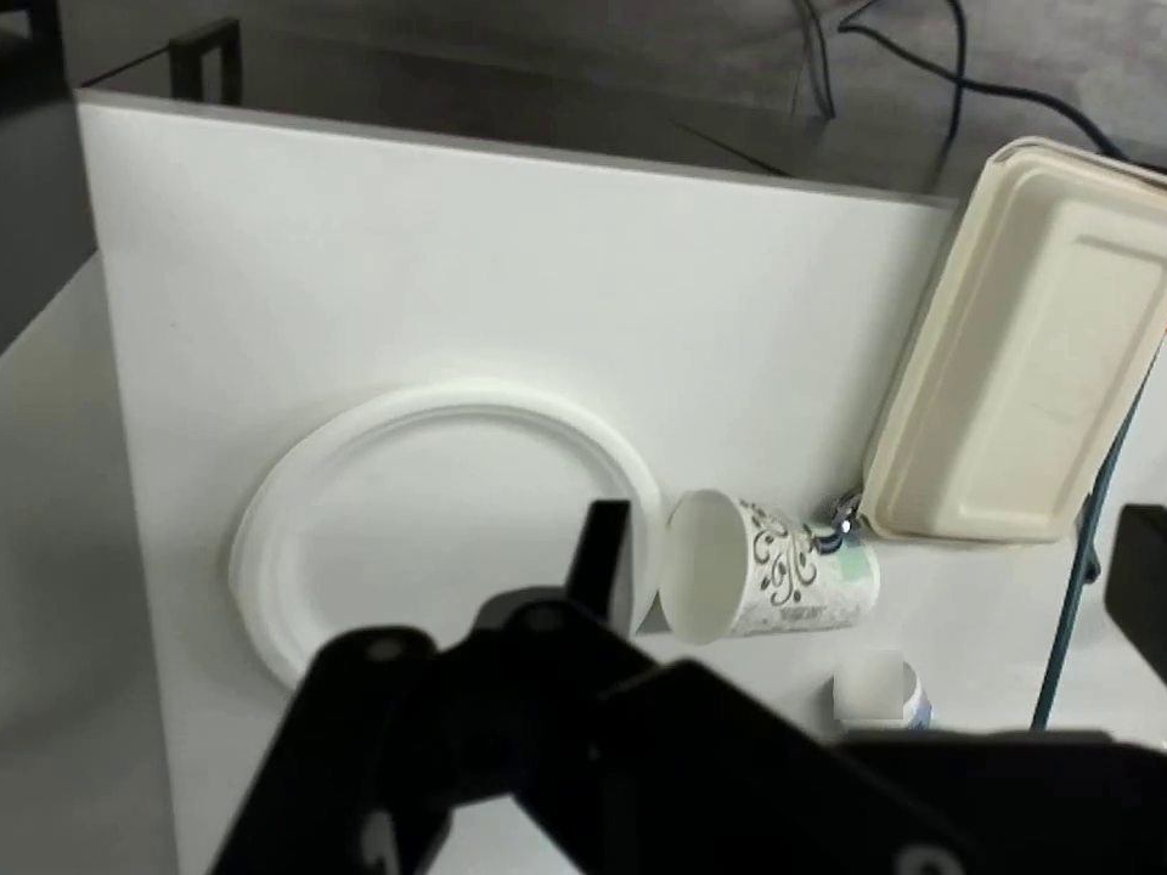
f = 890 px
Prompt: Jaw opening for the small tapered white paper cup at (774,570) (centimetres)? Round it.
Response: 7 cm

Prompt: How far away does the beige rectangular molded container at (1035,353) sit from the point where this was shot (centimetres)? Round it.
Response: 47 cm

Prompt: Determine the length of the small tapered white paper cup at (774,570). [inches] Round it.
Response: 5 in

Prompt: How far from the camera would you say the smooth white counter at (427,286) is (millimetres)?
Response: 422 mm

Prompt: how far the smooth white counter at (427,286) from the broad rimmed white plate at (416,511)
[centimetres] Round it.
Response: 12 cm

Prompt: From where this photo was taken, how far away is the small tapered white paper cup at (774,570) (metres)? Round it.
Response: 0.48 m

